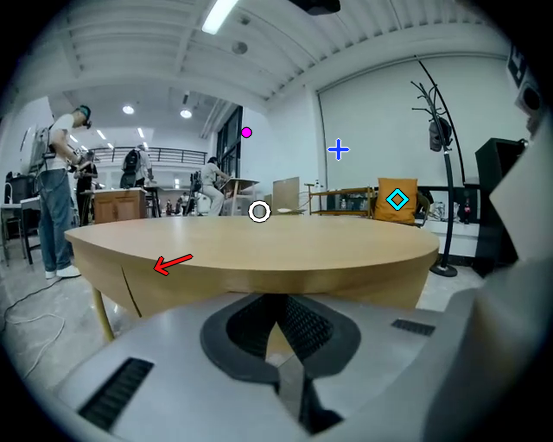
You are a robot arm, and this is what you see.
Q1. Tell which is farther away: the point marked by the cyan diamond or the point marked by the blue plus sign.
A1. the point marked by the blue plus sign

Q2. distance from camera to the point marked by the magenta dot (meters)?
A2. 3.17 m

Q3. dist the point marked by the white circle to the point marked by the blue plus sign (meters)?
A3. 1.82 m

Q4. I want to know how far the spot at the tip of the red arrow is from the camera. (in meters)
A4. 0.08 m

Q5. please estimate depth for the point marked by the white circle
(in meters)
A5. 2.67 m

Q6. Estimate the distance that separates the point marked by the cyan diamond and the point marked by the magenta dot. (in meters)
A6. 3.69 m

